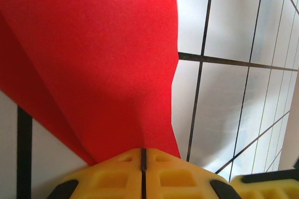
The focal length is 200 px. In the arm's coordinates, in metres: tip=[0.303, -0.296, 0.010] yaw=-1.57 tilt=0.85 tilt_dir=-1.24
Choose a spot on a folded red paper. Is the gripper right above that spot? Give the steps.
Folded red paper: at (91, 53)
Where the gripper would land: (138, 154)
Gap right in the image ≈ -0.023 m
Gap up in the image ≈ 0.049 m
Image right, in the arm's axes = (cos(yaw), sin(yaw)) = (cos(-1.57), sin(-1.57)) = (0.001, -1.000)
Image up, in the arm's axes = (-sin(yaw), cos(yaw)) = (1.000, 0.001)
Move = gap right × image right + gap up × image up = -0.023 × (0.001, -1.000) + 0.049 × (1.000, 0.001) = (0.049, 0.023) m
Target = tip + move = (0.303, -0.296) + (0.049, 0.023) = (0.352, -0.273) m
Distance to move = √(0.049² + 0.023²) = 0.054 m
Lined up (within 0.02 m)? 0.054 ≥ 0.02, so no
